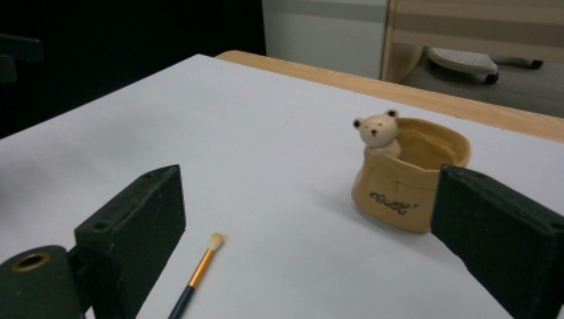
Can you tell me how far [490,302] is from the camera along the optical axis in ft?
0.66

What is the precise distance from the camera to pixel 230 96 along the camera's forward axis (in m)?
0.49

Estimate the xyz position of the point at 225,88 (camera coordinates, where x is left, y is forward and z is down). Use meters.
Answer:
(0.101, 0.521, -0.128)

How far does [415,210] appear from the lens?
0.23 meters

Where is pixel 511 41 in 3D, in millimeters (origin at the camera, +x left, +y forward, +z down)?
(-912, 1138, -466)

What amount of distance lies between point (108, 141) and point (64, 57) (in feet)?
2.78

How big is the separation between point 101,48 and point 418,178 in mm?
1270

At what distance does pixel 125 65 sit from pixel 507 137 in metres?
1.31

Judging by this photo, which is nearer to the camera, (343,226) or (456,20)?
(343,226)

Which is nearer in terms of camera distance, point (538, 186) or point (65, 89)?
point (538, 186)

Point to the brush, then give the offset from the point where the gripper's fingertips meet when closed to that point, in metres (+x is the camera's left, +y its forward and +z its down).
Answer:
(194,275), offset (0.080, 0.123, 0.089)

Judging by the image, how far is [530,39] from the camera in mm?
1100

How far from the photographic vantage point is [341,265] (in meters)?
0.23

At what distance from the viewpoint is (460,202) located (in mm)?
82

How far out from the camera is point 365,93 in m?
0.48

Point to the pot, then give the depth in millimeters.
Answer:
(405,177), 219 millimeters

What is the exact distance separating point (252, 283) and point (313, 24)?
5.369 feet

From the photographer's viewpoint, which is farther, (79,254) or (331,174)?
(331,174)

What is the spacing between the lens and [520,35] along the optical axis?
111.0 cm
